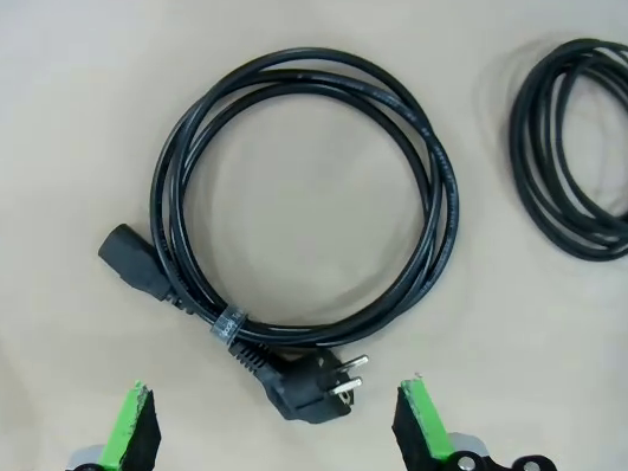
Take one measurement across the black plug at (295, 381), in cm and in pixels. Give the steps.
Real span: about 3.2 cm
Opposite edges: (292, 418), (298, 358)
Span in pixels = sqrt((298 - 292)^2 + (418 - 358)^2) = 60 px
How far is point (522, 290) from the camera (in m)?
0.23
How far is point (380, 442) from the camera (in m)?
0.24
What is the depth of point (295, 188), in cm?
22.1
